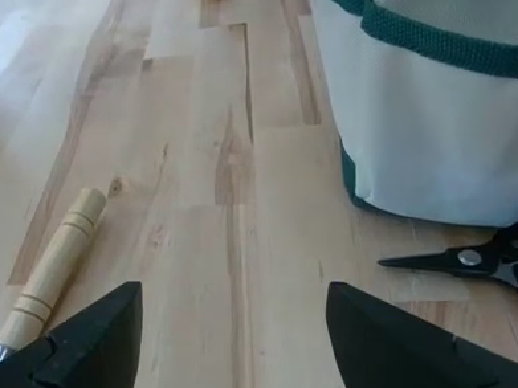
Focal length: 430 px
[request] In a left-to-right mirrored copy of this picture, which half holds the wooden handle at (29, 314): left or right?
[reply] right
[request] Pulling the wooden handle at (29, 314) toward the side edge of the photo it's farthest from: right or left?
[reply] right
